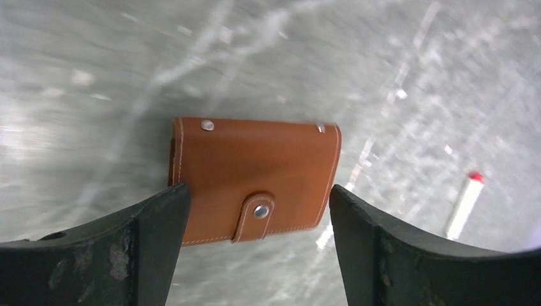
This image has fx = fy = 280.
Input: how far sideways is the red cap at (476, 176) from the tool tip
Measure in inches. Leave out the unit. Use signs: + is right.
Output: +9.8
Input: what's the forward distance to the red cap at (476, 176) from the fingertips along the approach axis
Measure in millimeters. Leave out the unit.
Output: 104
